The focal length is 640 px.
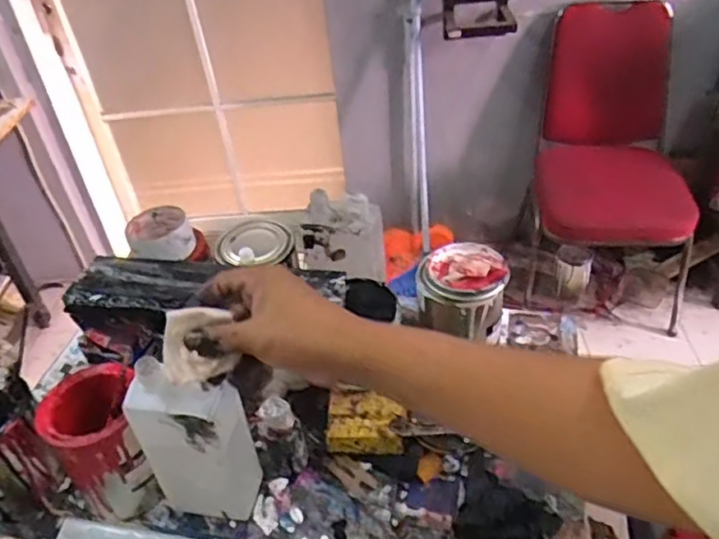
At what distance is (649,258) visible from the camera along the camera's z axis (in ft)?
6.946

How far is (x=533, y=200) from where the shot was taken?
2.238 m

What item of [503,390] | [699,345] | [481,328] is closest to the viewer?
[503,390]

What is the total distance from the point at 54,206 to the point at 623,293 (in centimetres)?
196.8

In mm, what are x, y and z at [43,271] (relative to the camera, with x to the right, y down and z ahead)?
(-1139, 7, 2310)

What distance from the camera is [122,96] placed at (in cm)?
226.4

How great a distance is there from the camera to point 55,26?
2.074 m

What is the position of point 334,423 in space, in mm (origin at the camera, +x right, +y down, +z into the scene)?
(-30, 184, 768)

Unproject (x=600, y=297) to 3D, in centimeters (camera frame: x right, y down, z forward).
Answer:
(78.5, 9.2, 209.5)

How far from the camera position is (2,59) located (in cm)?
196.9

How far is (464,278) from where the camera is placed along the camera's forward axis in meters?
0.787

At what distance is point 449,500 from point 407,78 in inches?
60.06

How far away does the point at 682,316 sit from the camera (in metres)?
2.026

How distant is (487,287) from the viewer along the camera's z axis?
77.4 centimetres

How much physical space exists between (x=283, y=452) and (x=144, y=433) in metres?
0.170

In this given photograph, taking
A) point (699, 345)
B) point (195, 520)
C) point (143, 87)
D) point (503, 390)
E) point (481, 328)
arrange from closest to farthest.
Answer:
point (503, 390) < point (195, 520) < point (481, 328) < point (699, 345) < point (143, 87)

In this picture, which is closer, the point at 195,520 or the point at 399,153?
the point at 195,520

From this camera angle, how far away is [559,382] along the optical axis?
0.417 meters

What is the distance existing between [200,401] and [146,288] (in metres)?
0.228

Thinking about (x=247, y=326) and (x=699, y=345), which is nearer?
(x=247, y=326)

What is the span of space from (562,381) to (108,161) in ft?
7.640

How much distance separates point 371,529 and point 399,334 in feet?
1.160
